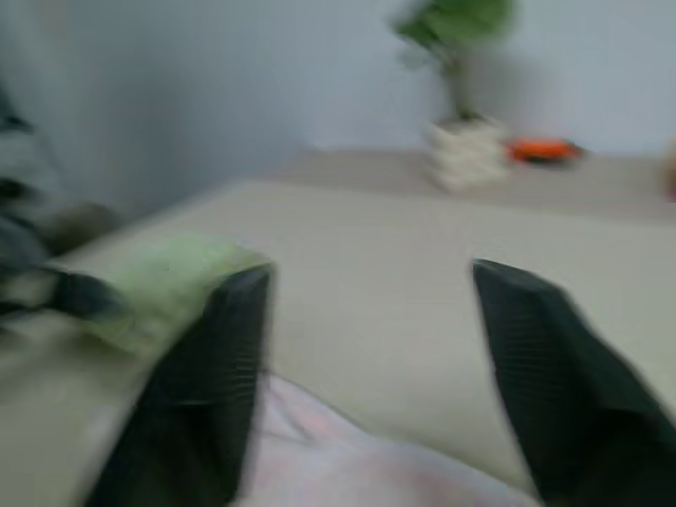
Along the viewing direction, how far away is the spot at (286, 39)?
approximately 80 cm
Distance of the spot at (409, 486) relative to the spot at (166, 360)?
approximately 18 cm
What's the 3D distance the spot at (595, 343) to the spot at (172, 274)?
approximately 39 cm
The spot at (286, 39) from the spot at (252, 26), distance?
approximately 8 cm
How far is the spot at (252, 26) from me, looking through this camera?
approximately 82 cm
